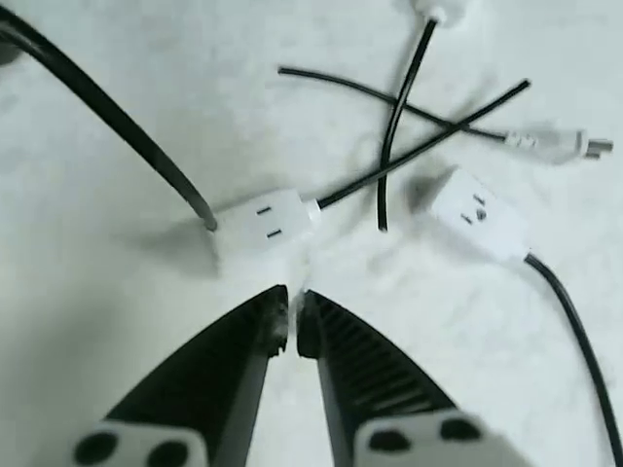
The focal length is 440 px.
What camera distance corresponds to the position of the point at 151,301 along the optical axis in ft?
0.67

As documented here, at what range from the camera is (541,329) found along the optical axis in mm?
223

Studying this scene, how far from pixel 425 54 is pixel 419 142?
5.0cm

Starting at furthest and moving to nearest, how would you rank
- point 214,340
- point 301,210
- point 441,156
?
point 441,156, point 301,210, point 214,340

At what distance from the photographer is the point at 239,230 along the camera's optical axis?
0.20 meters

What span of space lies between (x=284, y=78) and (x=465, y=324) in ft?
0.51

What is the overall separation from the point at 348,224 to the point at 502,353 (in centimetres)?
10.0

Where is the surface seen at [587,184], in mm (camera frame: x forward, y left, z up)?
(237, -144, 27)

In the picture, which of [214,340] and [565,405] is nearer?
[214,340]

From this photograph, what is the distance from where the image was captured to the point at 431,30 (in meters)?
0.23

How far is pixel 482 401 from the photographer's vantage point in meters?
0.21

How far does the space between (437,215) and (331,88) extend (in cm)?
8.6

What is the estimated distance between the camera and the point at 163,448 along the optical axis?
0.232ft

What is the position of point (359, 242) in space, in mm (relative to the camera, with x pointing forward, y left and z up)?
(218, -20, -4)

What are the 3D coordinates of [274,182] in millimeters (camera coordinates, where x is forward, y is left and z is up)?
(218, 22, 26)

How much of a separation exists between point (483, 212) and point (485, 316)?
5.3 centimetres

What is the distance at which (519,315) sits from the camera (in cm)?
22.2

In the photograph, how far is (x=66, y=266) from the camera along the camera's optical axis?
0.660 feet

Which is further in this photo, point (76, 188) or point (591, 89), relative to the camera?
point (591, 89)

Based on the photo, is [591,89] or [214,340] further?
[591,89]

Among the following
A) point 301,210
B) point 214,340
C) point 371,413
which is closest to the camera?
point 371,413

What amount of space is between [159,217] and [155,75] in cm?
7.2

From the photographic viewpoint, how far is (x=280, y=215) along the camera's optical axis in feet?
0.66
